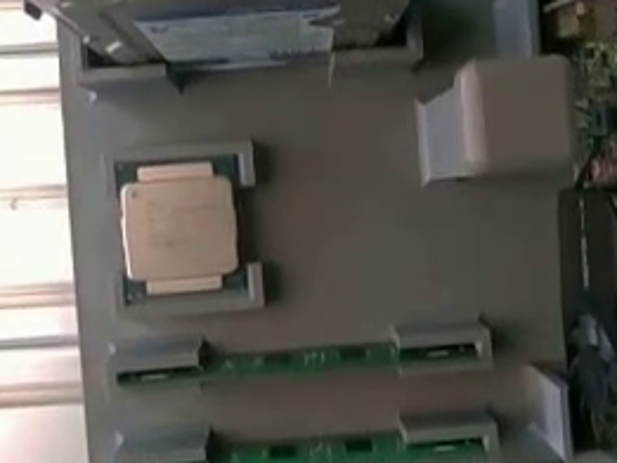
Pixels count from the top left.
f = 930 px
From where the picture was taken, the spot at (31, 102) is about 37.8 centimeters away.
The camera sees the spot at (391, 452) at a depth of 35.9 centimeters.
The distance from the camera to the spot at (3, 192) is 38.0 centimeters.
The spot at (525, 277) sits 37.3 centimeters from the camera.
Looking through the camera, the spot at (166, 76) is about 33.9 centimeters away.
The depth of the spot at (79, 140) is 37.2 centimeters.
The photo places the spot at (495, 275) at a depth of 37.4 centimeters.
